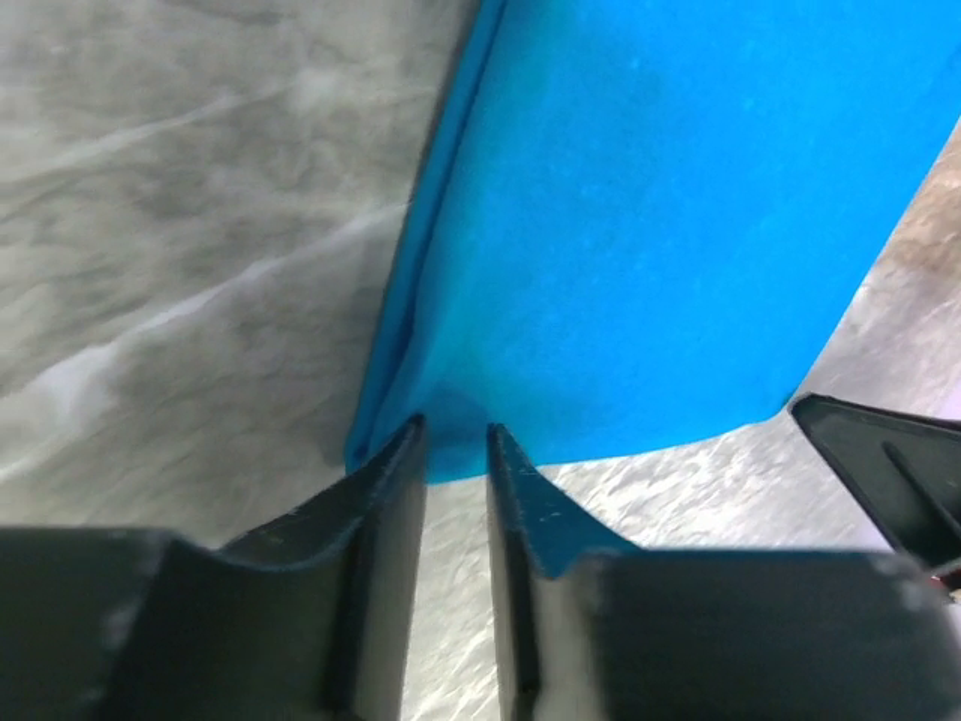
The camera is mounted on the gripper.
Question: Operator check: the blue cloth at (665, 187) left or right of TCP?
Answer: Right

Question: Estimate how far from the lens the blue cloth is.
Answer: 0.161 metres

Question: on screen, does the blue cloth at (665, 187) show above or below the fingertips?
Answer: Above

